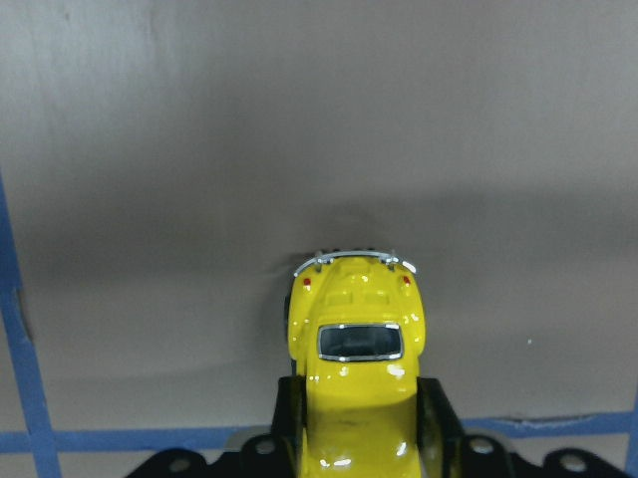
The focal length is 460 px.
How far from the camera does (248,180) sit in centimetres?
16.0

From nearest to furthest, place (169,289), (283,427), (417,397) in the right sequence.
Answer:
(283,427)
(417,397)
(169,289)

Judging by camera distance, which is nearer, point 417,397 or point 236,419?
point 417,397

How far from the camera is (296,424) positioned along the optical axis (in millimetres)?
128

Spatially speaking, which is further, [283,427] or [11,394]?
[11,394]

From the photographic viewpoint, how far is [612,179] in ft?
0.528

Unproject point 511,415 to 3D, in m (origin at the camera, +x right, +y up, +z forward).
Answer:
(0.076, -0.070, 0.184)

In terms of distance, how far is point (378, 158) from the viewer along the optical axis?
0.520 feet

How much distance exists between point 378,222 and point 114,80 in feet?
0.330

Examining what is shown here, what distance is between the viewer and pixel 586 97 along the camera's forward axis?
0.154 meters

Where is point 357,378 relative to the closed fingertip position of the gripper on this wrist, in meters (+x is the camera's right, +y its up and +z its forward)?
(-0.002, 0.016, -0.021)

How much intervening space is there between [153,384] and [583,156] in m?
0.179

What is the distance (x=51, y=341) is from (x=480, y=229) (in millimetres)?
165

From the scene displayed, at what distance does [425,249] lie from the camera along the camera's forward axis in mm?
167

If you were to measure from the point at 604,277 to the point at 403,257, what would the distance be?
0.075 metres

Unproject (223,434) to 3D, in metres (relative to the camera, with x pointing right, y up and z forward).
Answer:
(-0.039, -0.078, 0.186)

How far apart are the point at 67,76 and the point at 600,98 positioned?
0.581ft

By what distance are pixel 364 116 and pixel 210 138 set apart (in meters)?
0.052

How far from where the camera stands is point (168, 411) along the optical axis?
183mm

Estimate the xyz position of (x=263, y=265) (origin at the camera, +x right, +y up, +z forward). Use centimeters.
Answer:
(-2.1, -0.9, 16.8)

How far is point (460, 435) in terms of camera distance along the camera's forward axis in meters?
0.118

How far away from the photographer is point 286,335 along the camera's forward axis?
0.550ft

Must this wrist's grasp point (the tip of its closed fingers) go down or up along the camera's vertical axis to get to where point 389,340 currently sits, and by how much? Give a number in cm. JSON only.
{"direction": "up", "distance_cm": 2.7}

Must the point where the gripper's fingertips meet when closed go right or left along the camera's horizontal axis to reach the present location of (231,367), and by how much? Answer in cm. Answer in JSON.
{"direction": "left", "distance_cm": 4.7}

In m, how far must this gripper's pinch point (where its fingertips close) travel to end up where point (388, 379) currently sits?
0.027

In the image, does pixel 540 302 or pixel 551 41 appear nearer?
pixel 551 41

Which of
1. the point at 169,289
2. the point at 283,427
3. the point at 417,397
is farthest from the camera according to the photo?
the point at 169,289
